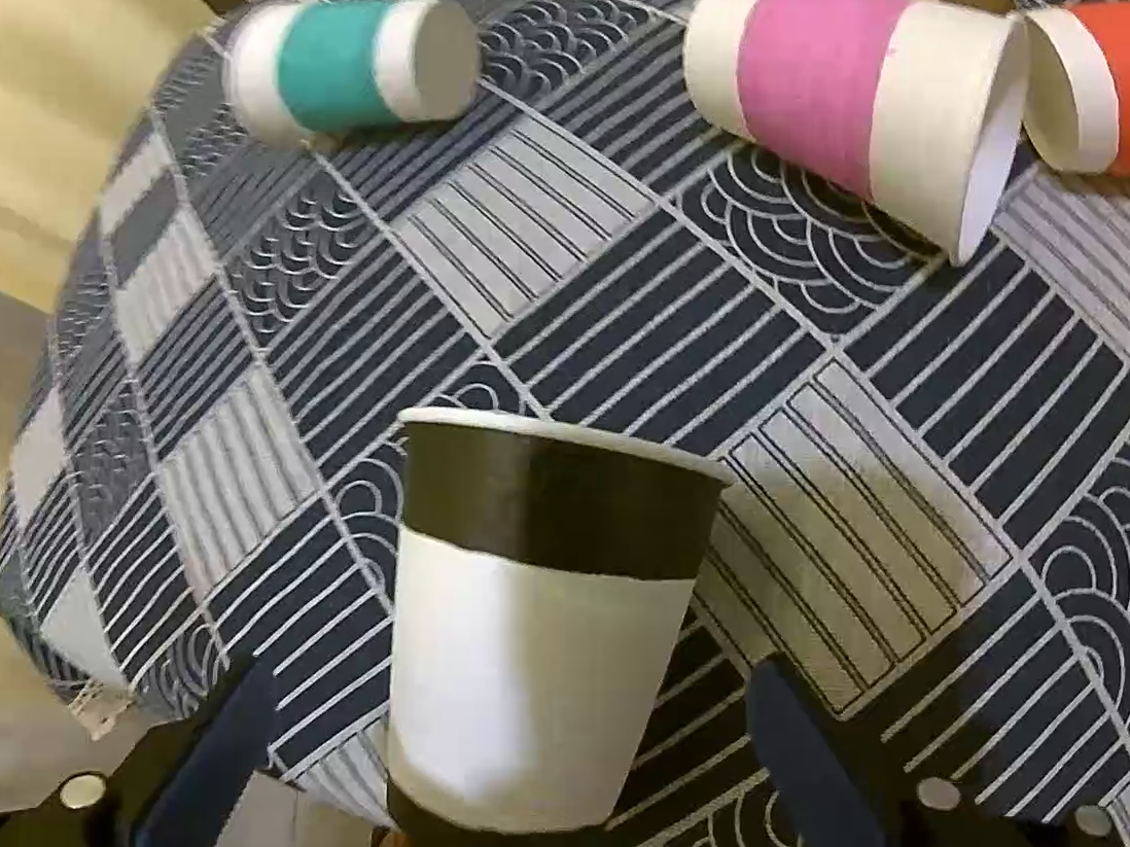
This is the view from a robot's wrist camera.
Would you say the black-and-white cup at x=545, y=626 is wider than 10 cm?
A) Yes B) No
Answer: B)
Which of the teal-banded cup at x=350, y=65 and the black-and-white cup at x=545, y=626 is at the front, depth-wise?
A) the black-and-white cup B) the teal-banded cup
Answer: A)
For this image, determine the depth of the pink-banded cup at x=844, y=101.
A) 11.6 cm B) 23.3 cm C) 46.6 cm D) 93.4 cm
Answer: A)
